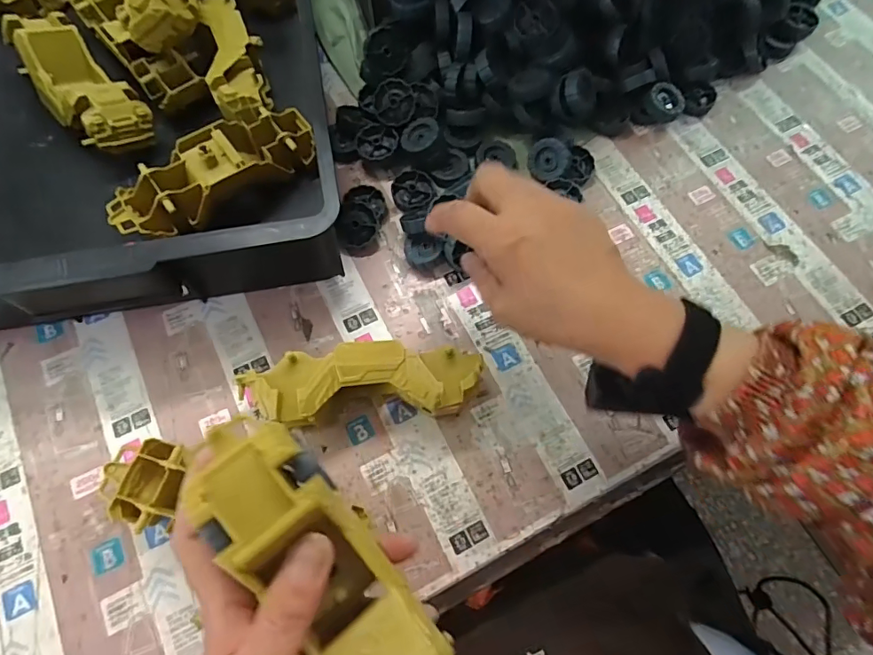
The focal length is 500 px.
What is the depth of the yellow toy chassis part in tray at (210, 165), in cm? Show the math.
Endpoints: (113, 227), (306, 120)
Real size ≈ 19.3 cm
Apparent size = √((306 − 113)² + (227 − 120)²) = 221 px
Depth = focal length × real size / apparent size = 500 × 19.3 / 221 = 43.7 cm
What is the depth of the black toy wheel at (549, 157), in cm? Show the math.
Endpoints: (549, 137), (549, 182)
Real size ≈ 4.2 cm
Apparent size = 182 − 137 = 45 px
Depth = focal length × real size / apparent size = 500 × 4.2 / 45 = 46.7 cm
